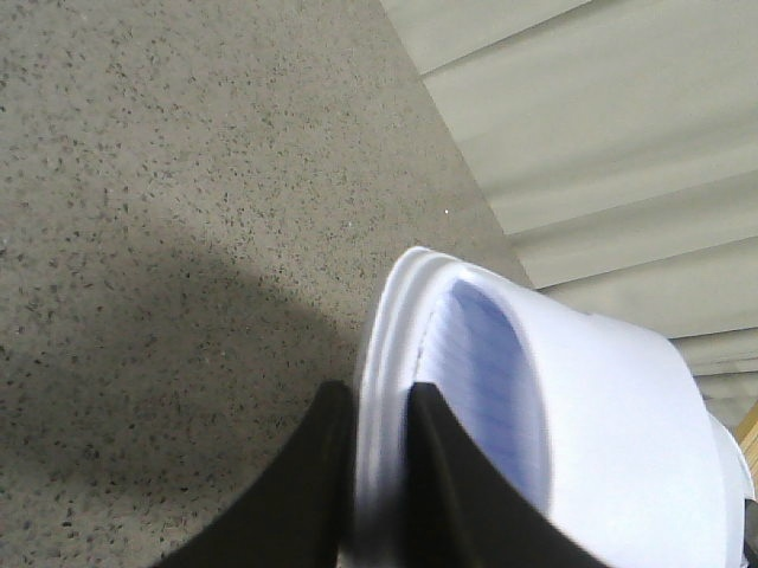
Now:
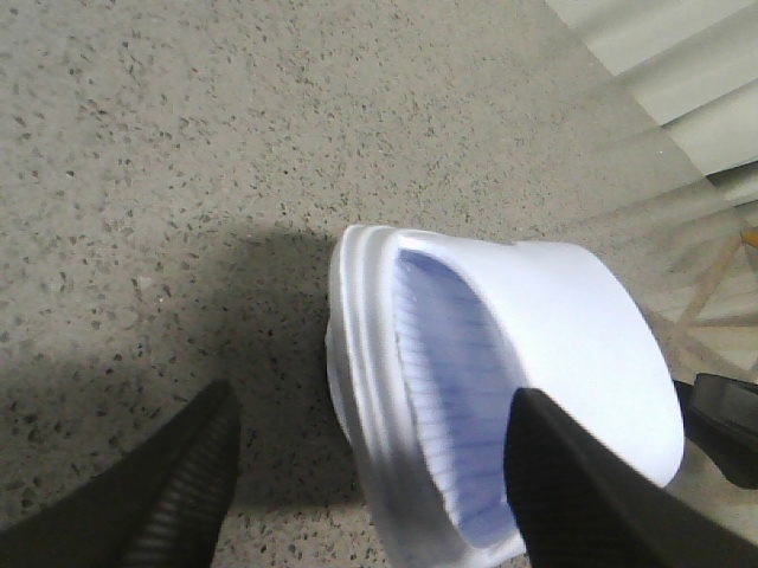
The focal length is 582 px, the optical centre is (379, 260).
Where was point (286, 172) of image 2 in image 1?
[235, 173]
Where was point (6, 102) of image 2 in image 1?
[64, 37]
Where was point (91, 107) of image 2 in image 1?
[117, 67]
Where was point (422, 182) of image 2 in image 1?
[334, 232]
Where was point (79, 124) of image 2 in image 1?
[106, 74]
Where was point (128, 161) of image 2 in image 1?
[129, 111]
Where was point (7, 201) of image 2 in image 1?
[42, 96]
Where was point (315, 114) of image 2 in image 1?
[269, 146]
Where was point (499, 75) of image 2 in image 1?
[414, 189]
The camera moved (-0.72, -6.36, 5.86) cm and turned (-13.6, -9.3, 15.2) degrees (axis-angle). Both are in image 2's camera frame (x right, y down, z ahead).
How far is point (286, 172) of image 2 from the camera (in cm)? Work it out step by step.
Match in image 1: (235, 173)
Lens distortion: small
With the camera's turn undone = (235, 173) rotated by (13.6, 9.3, -15.2) degrees = (289, 61)
Shift in y = 61 - 172 = -111 px
Pixels from centre = 61 - 260 = -199 px
Depth = (focal length * move down - pixels from centre * move ahead) / shift = (582 * (-6.36) - (-199) * 5.86) / (-111) = (-3701.52 - (-1166.14)) / (-111) = -2535.38 / (-111) = 22.8 cm
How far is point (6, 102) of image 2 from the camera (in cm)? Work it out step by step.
Match in image 1: (64, 37)
Lens distortion: small
With the camera's turn undone = (64, 37) rotated by (13.6, 9.3, -15.2) degrees = (86, -26)
Shift in y = -26 - 102 = -128 px
Pixels from centre = -26 - 260 = -286 px
Depth = (focal length * move down - pixels from centre * move ahead) / shift = (582 * (-6.36) - (-286) * 5.86) / (-128) = (-3701.52 - (-1675.96)) / (-128) = -2025.56 / (-128) = 15.8 cm
